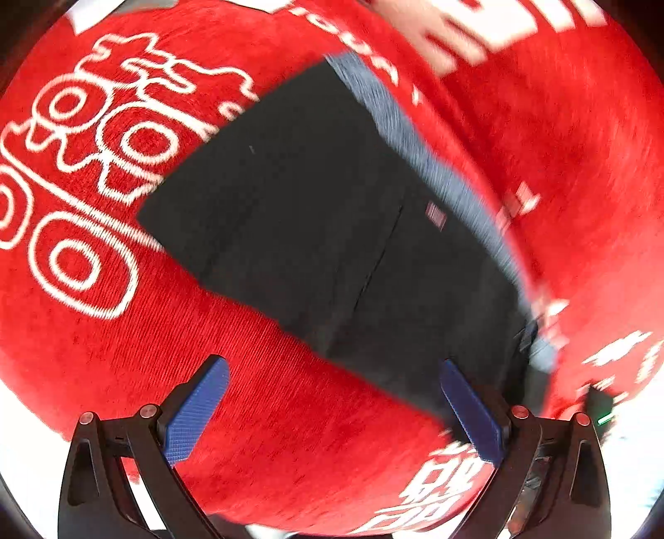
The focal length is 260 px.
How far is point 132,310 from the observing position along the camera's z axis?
0.402 ft

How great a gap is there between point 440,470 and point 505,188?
16.66 inches

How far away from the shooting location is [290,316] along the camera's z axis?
171 millimetres

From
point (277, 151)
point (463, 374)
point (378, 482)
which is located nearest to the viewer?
point (463, 374)

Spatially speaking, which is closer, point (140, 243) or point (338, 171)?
point (140, 243)

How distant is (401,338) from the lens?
0.711 ft

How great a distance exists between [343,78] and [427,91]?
0.441 ft

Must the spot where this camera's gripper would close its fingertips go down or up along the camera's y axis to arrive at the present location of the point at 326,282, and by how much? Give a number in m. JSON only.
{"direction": "up", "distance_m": 0.034}

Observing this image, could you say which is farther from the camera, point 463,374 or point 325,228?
point 325,228

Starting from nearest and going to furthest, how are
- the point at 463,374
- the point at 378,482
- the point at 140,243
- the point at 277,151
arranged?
the point at 463,374 < the point at 140,243 < the point at 277,151 < the point at 378,482

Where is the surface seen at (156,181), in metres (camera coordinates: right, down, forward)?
(-0.111, -0.063, 0.123)

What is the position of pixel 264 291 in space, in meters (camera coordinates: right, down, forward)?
(-0.044, 0.006, 0.161)

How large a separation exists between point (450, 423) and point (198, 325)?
0.303 meters

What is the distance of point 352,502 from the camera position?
0.697 feet

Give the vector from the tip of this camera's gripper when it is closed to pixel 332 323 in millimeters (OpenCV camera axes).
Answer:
(-1, -5, 54)

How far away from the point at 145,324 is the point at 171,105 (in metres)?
0.148

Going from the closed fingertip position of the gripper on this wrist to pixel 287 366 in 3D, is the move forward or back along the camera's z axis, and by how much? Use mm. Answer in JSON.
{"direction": "forward", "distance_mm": 43}

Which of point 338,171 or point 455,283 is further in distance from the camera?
point 455,283

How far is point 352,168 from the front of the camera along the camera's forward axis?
19.2 centimetres

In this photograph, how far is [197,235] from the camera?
139 millimetres

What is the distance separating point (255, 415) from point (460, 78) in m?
0.407

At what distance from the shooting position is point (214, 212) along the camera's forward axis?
0.144 meters

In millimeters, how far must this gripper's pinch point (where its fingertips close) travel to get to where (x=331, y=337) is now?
54

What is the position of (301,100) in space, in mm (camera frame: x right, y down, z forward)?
(-26, -147, 169)

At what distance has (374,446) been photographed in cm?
21.6

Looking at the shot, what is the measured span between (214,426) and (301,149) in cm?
21.0

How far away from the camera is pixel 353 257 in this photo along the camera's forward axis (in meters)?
0.194
